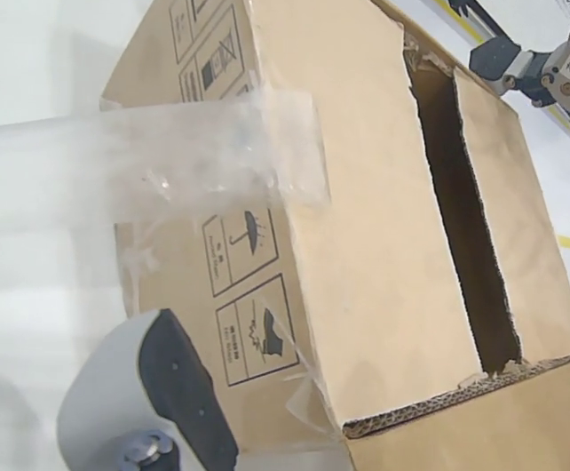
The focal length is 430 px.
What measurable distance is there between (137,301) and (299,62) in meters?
0.160

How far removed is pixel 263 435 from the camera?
16.5 cm

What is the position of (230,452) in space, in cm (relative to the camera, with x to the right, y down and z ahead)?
(-1.5, 5.4, 10.4)

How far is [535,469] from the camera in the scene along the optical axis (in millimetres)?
180

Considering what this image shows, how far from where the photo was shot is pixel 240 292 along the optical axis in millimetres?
181

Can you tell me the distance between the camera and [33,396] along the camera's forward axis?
0.767 feet

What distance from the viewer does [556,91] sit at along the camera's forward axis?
0.332m

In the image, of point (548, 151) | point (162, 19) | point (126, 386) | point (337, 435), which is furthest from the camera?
point (548, 151)

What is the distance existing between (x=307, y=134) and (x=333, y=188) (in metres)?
0.022

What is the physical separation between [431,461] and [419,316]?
63 mm

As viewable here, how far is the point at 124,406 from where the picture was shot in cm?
8.7

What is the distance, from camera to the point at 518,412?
19.4 centimetres

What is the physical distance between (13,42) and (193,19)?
146mm

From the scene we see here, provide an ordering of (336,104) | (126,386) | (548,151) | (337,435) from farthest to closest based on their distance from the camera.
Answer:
(548,151)
(336,104)
(337,435)
(126,386)

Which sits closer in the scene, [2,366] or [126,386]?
[126,386]

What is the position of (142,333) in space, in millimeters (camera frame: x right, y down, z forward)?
(-31, 22, 100)

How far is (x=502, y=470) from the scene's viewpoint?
168 millimetres

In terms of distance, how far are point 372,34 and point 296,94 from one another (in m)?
0.097

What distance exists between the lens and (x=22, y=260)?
0.855 feet

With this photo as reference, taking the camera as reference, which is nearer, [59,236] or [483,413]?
[483,413]

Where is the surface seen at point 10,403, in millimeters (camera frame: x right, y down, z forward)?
(-135, 82, 227)

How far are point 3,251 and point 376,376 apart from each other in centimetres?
21.0

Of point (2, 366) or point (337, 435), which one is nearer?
point (337, 435)
